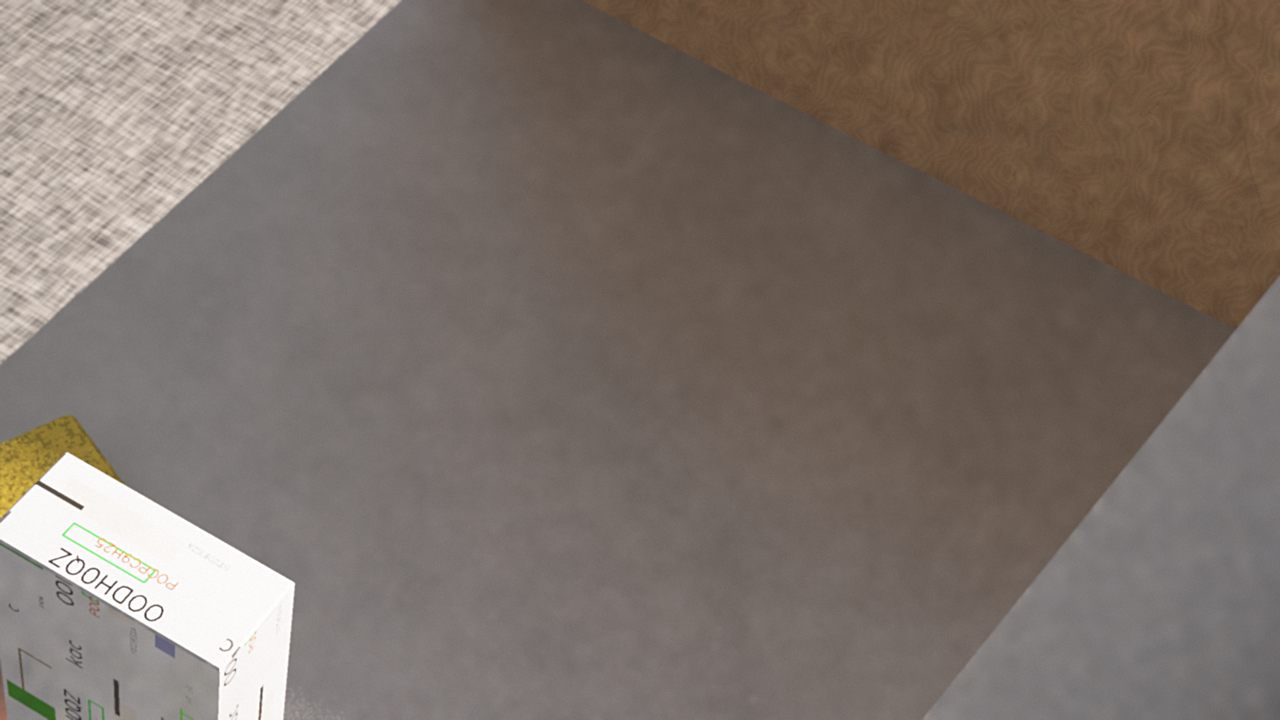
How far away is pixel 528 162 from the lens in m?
1.015

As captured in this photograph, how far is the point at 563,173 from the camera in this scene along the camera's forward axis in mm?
1015

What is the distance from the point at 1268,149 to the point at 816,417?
10.02 inches

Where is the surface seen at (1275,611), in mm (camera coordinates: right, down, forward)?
(88, 35, 275)

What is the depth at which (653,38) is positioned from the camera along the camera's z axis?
3.597ft

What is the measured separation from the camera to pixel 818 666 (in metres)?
0.848

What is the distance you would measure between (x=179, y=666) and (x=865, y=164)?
1.854ft

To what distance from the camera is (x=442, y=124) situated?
1022 millimetres

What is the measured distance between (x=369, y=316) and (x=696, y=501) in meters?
0.178

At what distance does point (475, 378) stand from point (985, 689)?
582 millimetres

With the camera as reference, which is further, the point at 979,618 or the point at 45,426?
the point at 979,618

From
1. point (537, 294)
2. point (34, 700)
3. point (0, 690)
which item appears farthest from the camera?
point (537, 294)

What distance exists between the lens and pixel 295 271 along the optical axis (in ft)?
3.081

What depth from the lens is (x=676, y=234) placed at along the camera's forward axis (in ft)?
3.284

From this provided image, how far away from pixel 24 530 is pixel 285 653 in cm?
9.2

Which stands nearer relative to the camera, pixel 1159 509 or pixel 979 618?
pixel 1159 509

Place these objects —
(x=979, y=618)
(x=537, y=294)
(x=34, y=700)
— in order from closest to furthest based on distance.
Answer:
1. (x=34, y=700)
2. (x=979, y=618)
3. (x=537, y=294)

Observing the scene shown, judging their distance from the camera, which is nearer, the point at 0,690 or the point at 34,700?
the point at 34,700

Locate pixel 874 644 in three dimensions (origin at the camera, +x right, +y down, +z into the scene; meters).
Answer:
(0.102, 0.124, 0.861)

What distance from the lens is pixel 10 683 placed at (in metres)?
0.669

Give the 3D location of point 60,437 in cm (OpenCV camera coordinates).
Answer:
(-24.0, 3.2, 82.0)

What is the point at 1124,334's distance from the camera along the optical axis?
101.2 centimetres

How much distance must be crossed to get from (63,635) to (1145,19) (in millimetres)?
584
